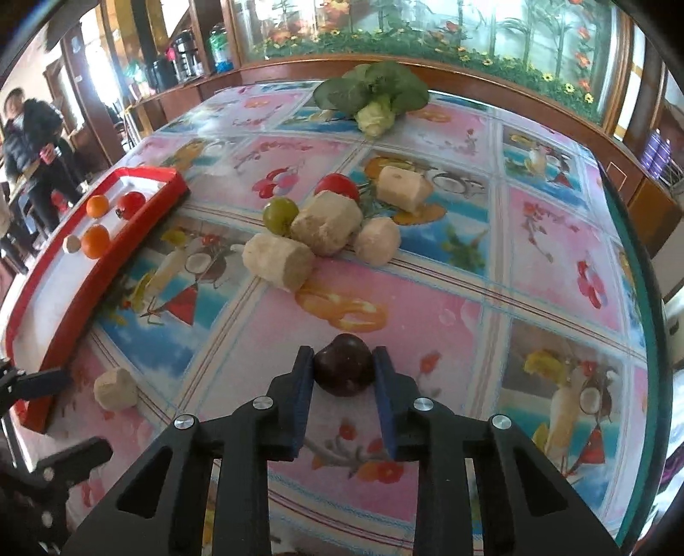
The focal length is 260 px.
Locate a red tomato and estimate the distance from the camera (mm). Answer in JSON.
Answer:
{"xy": [337, 186], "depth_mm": 158}

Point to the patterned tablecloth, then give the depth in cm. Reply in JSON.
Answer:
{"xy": [556, 240], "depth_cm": 16.6}

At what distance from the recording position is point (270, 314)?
146mm

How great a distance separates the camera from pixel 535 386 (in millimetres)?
110

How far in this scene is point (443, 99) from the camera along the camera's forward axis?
29.3 centimetres

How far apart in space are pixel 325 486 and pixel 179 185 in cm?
25.5

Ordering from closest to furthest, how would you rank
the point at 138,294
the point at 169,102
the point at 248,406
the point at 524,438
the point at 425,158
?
the point at 524,438
the point at 248,406
the point at 138,294
the point at 425,158
the point at 169,102

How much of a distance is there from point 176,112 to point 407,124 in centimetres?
161.1

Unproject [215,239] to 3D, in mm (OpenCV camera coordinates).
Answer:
(-95, -35, 182)

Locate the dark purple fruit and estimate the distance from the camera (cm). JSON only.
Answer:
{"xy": [343, 370], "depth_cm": 10.6}

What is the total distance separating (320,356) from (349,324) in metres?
0.033

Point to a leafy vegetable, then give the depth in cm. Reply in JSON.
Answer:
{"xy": [374, 96], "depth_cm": 22.8}

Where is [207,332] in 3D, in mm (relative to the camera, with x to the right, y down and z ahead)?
(-79, 28, 141)

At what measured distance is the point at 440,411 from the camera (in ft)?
0.238

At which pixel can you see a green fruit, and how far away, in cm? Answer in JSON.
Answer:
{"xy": [280, 215], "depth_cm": 16.1}

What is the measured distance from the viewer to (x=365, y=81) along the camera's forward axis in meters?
0.228

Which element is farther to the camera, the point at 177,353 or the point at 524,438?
the point at 177,353

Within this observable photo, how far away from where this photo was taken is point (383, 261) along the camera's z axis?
5.97 inches

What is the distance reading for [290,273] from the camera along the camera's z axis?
0.450ft

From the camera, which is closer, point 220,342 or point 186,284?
point 220,342

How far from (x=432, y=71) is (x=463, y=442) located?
3.768 ft

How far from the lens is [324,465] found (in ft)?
0.332
